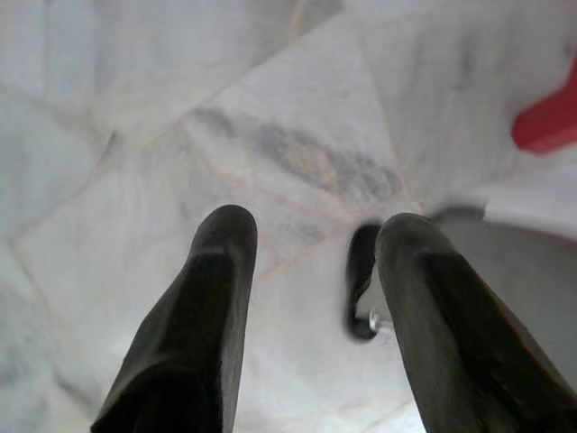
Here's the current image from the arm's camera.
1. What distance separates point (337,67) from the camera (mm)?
663 mm
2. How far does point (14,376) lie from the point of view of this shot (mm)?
674 mm
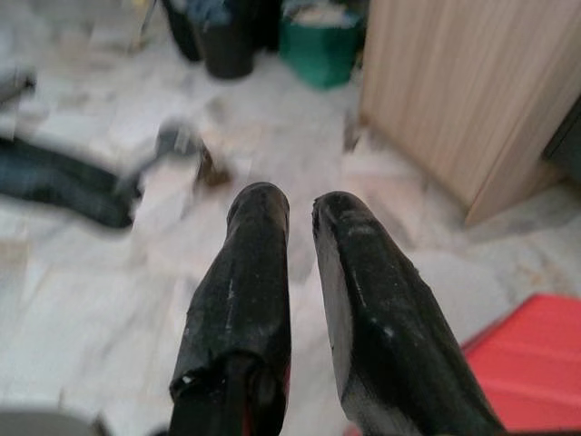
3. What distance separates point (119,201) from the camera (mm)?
195 mm
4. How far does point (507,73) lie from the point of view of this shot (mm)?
804 mm
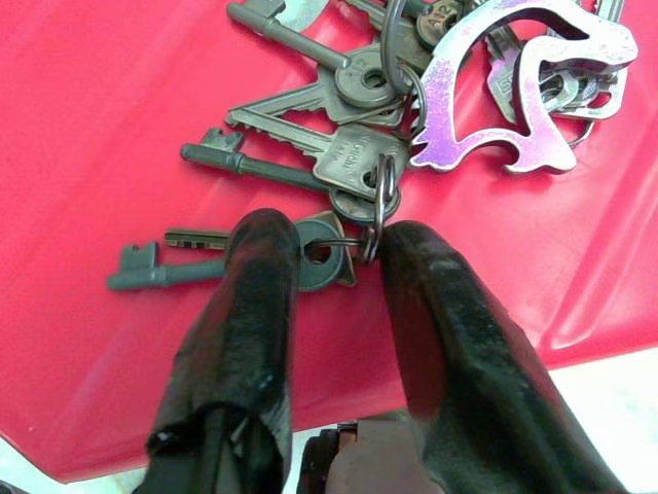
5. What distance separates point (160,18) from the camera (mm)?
131 mm
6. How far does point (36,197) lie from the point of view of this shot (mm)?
121 mm
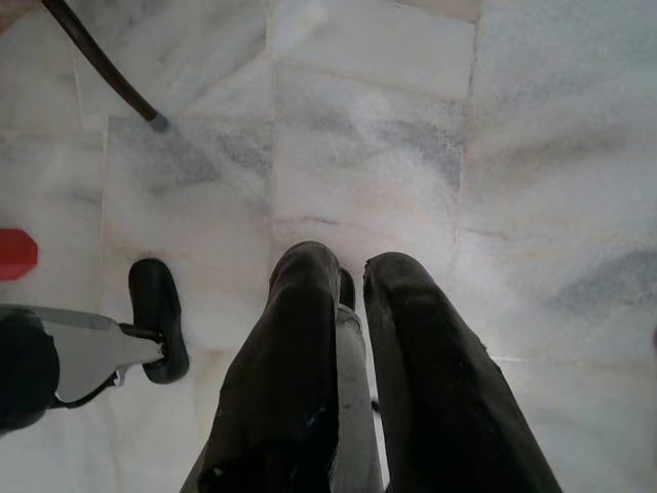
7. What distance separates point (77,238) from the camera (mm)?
669 mm
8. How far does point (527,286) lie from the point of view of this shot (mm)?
628 mm
